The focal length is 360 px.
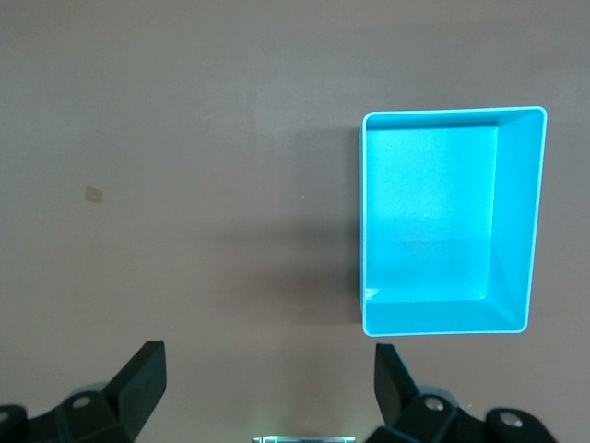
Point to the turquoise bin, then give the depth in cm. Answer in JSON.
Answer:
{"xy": [452, 113], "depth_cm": 46.3}

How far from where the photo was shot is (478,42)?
0.536 metres

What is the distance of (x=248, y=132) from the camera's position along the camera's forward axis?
22.46 inches

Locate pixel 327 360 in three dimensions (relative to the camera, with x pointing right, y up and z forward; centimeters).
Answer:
(5.4, -24.6, 63.8)

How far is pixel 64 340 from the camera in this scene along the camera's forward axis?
25.46 inches

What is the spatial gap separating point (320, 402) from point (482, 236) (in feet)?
1.353

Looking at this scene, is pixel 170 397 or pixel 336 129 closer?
pixel 336 129

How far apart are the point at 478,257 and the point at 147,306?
0.581 metres

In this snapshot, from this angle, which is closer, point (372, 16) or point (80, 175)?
point (372, 16)

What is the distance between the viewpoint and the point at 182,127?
0.572 meters

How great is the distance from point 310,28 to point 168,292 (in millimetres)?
492

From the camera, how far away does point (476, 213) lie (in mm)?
585

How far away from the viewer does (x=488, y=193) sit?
57.8 cm

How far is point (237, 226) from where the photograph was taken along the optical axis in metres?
0.599

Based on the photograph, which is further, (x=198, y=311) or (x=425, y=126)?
(x=198, y=311)

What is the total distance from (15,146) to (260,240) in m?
0.435

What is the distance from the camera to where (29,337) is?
64.8 centimetres

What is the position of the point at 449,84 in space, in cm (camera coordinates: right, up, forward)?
(23.5, 21.4, 54.8)
